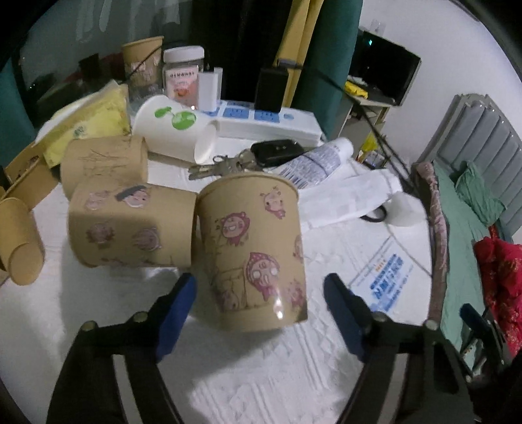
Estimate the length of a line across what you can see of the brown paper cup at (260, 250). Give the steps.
Physical size ≈ 5.5 cm
Endpoints: (206, 255), (301, 247)
Apparent size = √((301 - 206)² + (255 - 247)²) = 95 px
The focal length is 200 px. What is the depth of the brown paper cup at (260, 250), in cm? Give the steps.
Distance from the camera = focal length × physical size / apparent size = 200 × 5.5 / 95 = 11.6 cm
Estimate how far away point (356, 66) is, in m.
0.921
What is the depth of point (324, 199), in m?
0.195
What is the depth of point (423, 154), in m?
1.253
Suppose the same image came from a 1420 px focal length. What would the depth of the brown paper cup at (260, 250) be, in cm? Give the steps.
Distance from the camera = focal length × physical size / apparent size = 1420 × 5.5 / 95 = 82.2 cm
